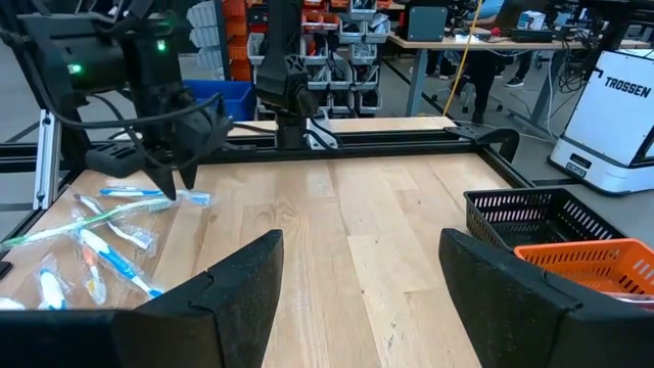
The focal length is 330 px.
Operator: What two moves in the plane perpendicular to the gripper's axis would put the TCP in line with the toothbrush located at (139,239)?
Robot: The alignment correction needed for the toothbrush located at (139,239) in the tool frame is 0.257 m left and 0.161 m down.
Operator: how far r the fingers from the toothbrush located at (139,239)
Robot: The toothbrush located at (139,239) lies roughly 0.412 m from the fingertips.
